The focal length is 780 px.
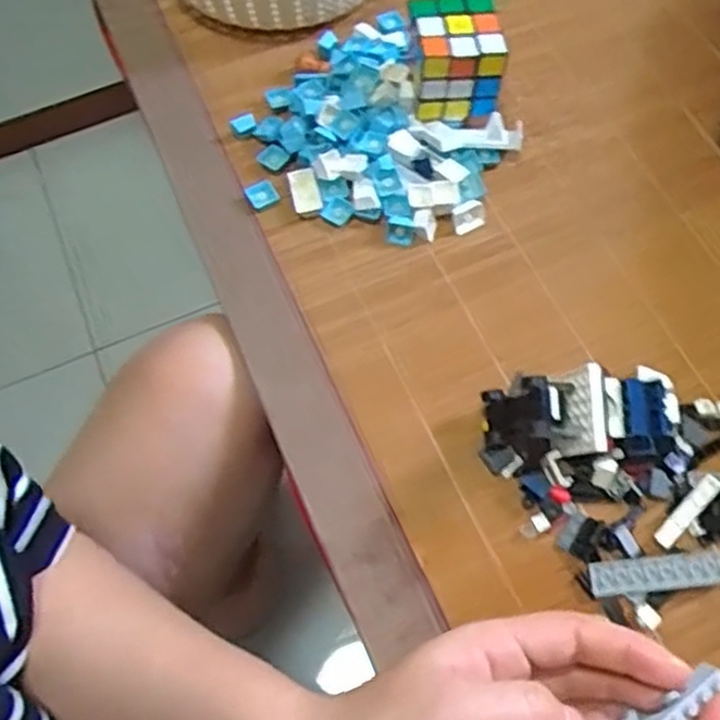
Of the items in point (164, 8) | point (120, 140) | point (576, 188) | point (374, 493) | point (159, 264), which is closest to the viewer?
point (374, 493)

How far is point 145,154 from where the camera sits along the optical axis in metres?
1.07

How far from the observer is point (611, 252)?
514mm

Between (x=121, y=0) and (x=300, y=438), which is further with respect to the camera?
(x=121, y=0)

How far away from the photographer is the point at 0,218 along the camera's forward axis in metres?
1.08

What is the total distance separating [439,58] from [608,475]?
0.952ft

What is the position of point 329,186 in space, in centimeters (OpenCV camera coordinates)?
(-2.2, -12.2, 54.2)

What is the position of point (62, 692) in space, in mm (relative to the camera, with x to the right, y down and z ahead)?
(-127, 143, 344)

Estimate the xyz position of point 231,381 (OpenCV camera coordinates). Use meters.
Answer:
(-0.079, 0.013, 0.484)

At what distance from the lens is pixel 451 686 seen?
0.935 ft

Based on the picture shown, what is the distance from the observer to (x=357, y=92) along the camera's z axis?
563 millimetres

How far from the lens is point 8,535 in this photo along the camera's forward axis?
0.35m

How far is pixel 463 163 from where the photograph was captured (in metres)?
0.55

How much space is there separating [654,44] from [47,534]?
557 millimetres

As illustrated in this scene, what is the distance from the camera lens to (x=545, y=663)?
0.982 ft

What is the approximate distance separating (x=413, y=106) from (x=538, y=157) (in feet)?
0.32

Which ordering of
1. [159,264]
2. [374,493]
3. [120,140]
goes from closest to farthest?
1. [374,493]
2. [120,140]
3. [159,264]

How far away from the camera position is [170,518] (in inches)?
19.33

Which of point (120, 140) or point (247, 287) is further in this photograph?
point (120, 140)

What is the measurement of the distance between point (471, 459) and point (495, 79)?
0.26 m

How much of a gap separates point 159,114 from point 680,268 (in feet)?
1.30

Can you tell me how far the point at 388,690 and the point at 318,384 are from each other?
21.8 centimetres

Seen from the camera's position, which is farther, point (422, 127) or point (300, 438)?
point (422, 127)
